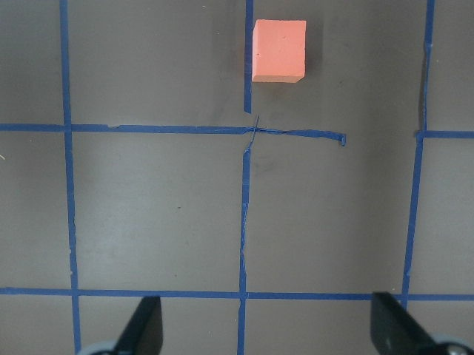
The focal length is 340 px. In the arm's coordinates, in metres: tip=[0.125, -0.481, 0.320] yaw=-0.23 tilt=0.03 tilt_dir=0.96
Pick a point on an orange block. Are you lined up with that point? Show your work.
Orange block: pixel (278, 40)
Spot straight below the gripper: (246, 202)
Error right in the picture ≈ 0.040 m
Error up in the picture ≈ 0.198 m
Picture right, in the arm's axes = (cos(yaw), sin(yaw)) = (cos(-0.23), sin(-0.23)) = (0.974, -0.228)
Picture up, in the arm's axes = (-sin(yaw), cos(yaw)) = (0.228, 0.974)
Move = error right × picture right + error up × picture up = 0.040 × (0.974, -0.228) + 0.198 × (0.228, 0.974) = (0.084, 0.184) m
New position = tip + move = (0.125, -0.481) + (0.084, 0.184) = (0.209, -0.297) m
Length of the move = √(0.084² + 0.184²) = 0.202 m
Lined up (within 0.02 m)? 0.202 ≥ 0.02, so no
